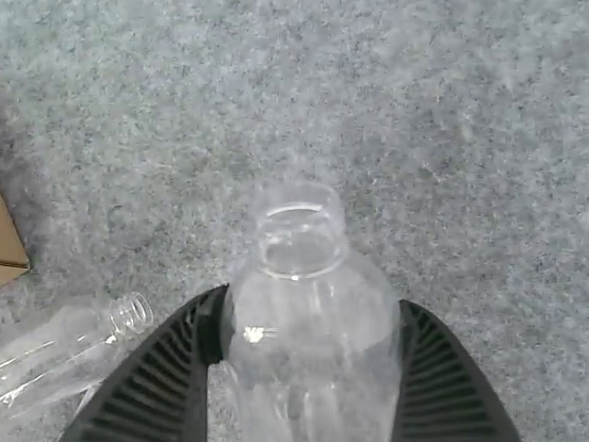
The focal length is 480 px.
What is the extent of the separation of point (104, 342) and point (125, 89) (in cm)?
14.2

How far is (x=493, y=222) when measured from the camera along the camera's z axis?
23.1 centimetres

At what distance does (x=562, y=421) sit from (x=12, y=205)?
0.989 feet

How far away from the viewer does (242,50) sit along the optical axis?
10.85 inches

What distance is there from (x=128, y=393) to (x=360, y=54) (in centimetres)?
22.2

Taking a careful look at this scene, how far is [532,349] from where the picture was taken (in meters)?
0.21

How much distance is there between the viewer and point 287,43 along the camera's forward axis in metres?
0.27

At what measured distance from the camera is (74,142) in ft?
0.92

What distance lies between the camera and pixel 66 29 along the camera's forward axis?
30.2 centimetres

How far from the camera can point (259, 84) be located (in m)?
0.27

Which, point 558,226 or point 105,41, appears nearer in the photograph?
point 558,226

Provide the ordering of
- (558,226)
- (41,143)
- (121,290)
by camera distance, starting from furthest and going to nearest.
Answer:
1. (41,143)
2. (121,290)
3. (558,226)

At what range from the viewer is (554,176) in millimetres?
231

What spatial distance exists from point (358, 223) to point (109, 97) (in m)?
0.16

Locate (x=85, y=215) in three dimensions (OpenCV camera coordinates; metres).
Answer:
(-0.114, -0.003, 0.266)

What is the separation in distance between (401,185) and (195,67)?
0.445 feet

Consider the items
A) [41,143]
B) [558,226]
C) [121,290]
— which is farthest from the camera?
[41,143]

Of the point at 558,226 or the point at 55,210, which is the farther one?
the point at 55,210

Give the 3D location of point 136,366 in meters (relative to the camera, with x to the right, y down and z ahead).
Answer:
(-0.032, 0.030, 0.098)

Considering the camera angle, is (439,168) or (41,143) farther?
(41,143)

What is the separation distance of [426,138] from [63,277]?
0.20 m

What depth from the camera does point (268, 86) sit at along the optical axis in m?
0.27

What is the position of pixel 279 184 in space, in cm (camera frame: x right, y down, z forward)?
(-0.8, -1.9, 25.1)
